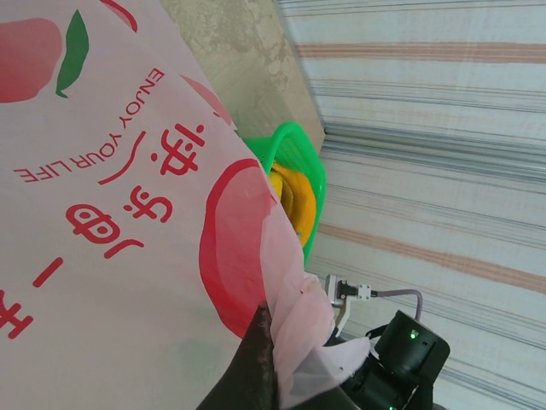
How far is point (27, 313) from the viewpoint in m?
0.184

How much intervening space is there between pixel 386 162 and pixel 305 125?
25.4 cm

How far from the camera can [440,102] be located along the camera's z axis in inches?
26.39

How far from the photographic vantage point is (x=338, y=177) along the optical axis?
2.880 feet

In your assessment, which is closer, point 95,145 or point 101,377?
point 101,377

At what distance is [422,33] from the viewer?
0.531 metres

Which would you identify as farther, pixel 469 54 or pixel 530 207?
pixel 530 207

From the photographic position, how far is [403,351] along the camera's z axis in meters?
0.380

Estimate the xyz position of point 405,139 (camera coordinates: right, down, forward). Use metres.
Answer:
(0.336, -0.156, 0.818)

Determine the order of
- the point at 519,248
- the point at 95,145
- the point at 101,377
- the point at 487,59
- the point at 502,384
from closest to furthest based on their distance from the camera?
the point at 101,377
the point at 95,145
the point at 487,59
the point at 502,384
the point at 519,248

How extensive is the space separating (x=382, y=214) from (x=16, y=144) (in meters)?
0.743

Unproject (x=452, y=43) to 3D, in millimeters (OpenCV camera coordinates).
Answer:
(295, -257, 530)

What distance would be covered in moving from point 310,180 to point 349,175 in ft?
1.088

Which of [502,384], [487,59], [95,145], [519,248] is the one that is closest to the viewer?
[95,145]

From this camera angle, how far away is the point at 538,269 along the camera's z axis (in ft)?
2.194

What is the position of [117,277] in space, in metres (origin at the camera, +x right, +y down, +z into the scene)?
(-0.092, 0.045, 0.201)

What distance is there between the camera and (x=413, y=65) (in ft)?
1.974

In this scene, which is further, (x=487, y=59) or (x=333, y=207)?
(x=333, y=207)

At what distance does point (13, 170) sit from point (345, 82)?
64.4 centimetres

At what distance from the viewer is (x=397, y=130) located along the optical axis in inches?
31.94

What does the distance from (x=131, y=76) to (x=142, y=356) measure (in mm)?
188

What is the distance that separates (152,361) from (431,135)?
2.573 feet

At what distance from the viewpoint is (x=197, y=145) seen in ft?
0.694
